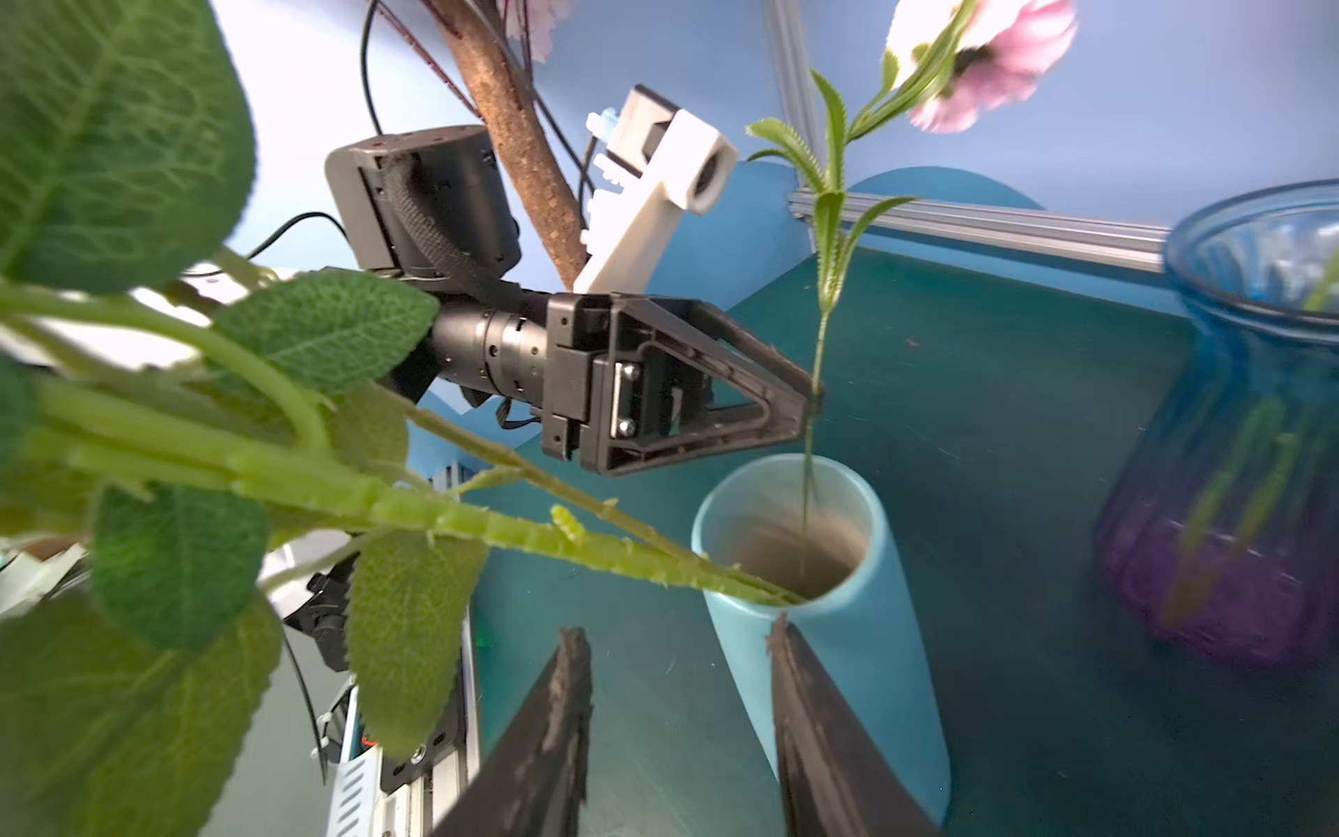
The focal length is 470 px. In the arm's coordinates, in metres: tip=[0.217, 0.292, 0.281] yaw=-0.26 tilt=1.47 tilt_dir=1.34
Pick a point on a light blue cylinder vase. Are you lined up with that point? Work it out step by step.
Light blue cylinder vase: pixel (854, 652)
Spot straight below the gripper: below the image
Error right in the image ≈ 0.040 m
Error up in the image ≈ 0.040 m
Image right, in the arm's axes = (cos(yaw), sin(yaw)) = (cos(-0.26), sin(-0.26)) = (0.966, -0.257)
Image up, in the arm's axes = (-sin(yaw), cos(yaw)) = (0.257, 0.966)
Move = error right × image right + error up × image up = 0.040 × (0.966, -0.257) + 0.040 × (0.257, 0.966) = (0.049, 0.028) m
New position = tip + move = (0.217, 0.292) + (0.049, 0.028) = (0.266, 0.320) m
Distance to move = √(0.049² + 0.028²) = 0.056 m
Lined up (within 0.02 m)? 0.056 ≥ 0.02, so no
